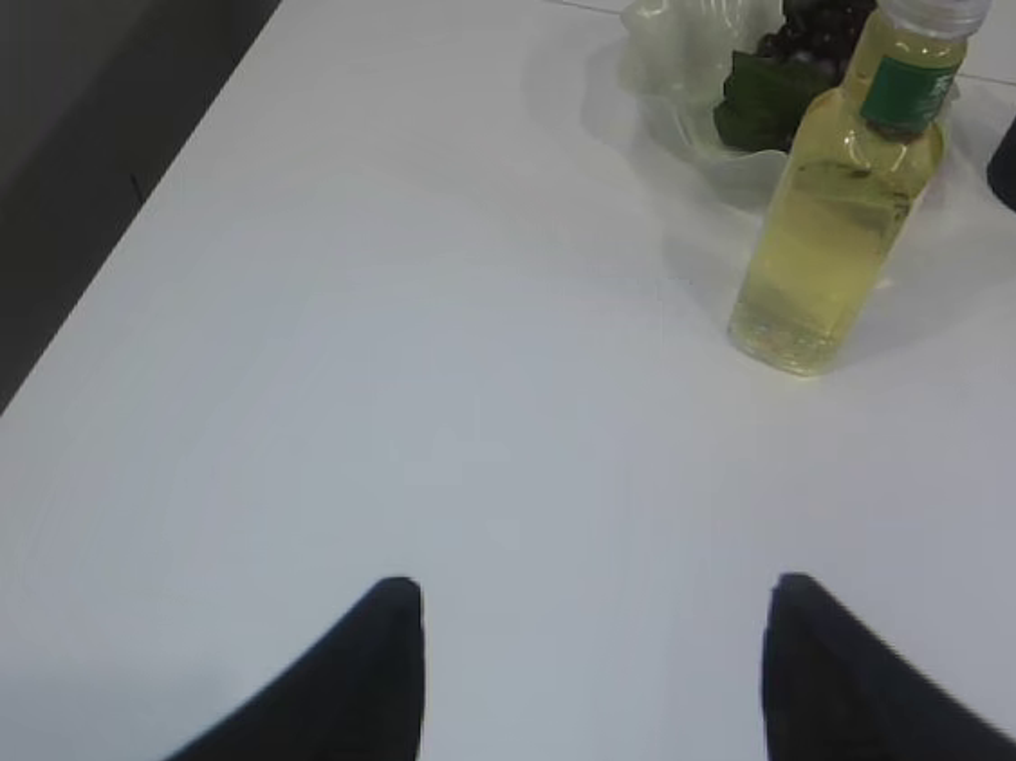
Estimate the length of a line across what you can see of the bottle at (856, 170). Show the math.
Real span ≈ 5.5 cm
Edges: (797, 141), (913, 199)
Span in the image = √((913 − 797)² + (199 − 141)²) = 130 px
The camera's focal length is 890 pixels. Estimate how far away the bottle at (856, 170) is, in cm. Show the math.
Distance from the camera = focal length × real span ÷ span in the image = 890 × 5.5 ÷ 130 = 37.7 cm
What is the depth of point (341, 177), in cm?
53.5
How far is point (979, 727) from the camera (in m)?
0.082
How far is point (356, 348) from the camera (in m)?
0.456
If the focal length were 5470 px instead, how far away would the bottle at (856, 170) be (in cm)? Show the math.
Distance from the camera = focal length × real span ÷ span in the image = 5470 × 5.5 ÷ 130 = 231.4 cm
